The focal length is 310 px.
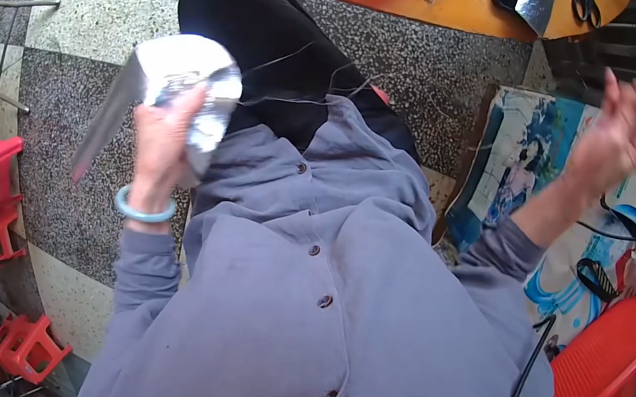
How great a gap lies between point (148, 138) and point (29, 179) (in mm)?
1469

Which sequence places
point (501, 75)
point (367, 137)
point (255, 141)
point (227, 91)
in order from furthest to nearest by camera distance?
point (501, 75) > point (255, 141) > point (367, 137) > point (227, 91)

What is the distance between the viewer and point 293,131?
377mm

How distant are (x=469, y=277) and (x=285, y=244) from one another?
0.231 m

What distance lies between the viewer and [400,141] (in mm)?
381

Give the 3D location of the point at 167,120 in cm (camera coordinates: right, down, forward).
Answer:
(-14.7, -7.6, 27.0)

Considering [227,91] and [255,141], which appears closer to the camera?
[227,91]

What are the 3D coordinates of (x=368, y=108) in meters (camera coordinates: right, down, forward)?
(0.064, -0.110, 0.370)

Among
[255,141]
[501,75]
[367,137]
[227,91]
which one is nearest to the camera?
[227,91]

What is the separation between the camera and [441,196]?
1072mm

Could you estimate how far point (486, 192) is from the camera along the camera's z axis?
2.727 feet

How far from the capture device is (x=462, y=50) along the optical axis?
0.869 m

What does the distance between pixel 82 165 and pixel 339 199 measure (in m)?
0.348

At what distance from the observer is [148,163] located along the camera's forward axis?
26.8 centimetres

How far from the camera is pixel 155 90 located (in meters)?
0.269

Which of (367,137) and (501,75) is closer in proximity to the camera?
(367,137)

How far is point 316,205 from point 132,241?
0.693ft

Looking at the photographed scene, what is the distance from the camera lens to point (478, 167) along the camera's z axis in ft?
2.950

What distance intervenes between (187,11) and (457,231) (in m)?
0.892

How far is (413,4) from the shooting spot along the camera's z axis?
233 millimetres

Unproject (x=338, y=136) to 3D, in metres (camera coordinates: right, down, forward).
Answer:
(0.024, -0.070, 0.343)

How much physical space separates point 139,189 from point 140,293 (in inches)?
4.93

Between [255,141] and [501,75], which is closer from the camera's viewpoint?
[255,141]
